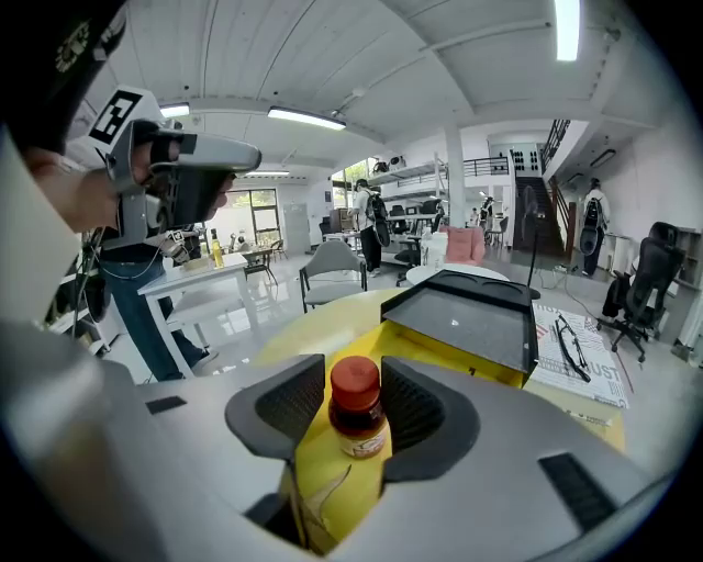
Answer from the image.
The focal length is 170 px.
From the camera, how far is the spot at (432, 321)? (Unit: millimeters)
roughly 227 mm
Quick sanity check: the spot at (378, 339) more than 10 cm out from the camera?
yes
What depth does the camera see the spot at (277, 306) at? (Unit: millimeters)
roughly 2208 mm
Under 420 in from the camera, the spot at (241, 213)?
yes
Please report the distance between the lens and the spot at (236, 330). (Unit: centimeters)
roughly 161.2 cm
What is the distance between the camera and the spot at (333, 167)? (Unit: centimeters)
roughly 453.5 cm
